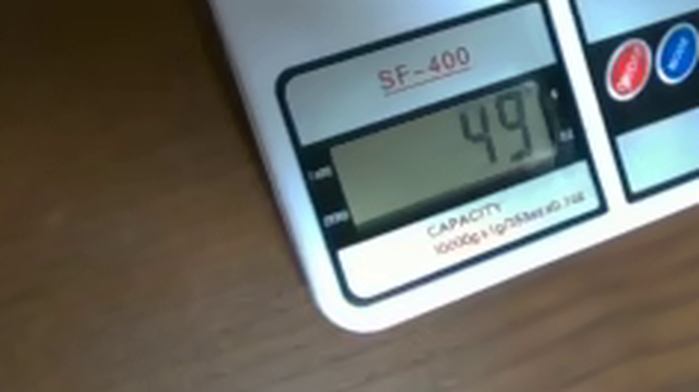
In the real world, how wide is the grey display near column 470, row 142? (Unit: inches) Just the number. 0.7
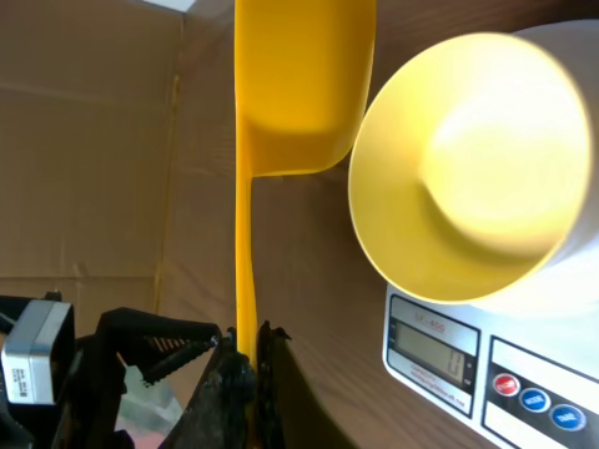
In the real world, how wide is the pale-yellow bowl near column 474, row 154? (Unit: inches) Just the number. 4.6
